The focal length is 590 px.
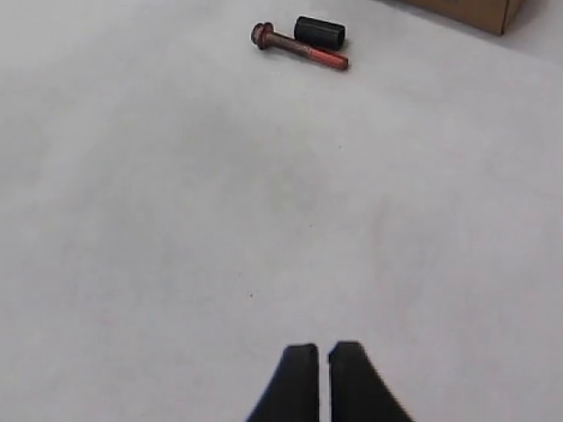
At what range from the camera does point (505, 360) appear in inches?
12.61

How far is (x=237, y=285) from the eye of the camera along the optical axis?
37.2cm

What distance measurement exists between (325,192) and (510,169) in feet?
0.386

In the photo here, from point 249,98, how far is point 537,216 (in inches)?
8.34

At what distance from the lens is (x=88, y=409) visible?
1.181 ft

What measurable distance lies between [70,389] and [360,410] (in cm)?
32.1

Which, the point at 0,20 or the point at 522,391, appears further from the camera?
the point at 0,20

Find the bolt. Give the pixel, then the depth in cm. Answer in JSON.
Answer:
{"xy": [300, 48], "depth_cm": 42.3}

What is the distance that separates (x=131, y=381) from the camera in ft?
1.186

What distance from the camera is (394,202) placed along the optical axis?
372 mm

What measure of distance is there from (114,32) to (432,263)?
12.25 inches

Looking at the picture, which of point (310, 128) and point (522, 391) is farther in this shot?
point (310, 128)

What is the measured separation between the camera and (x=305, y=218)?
38.1 centimetres

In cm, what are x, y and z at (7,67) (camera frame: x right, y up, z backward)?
(-21.8, 11.5, -48.9)

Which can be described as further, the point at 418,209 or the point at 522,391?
the point at 418,209

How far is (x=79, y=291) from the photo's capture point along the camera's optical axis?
393 mm

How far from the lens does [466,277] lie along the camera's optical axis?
0.343 meters

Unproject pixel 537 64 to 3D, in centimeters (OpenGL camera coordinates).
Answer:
(17.3, 9.9, -39.0)
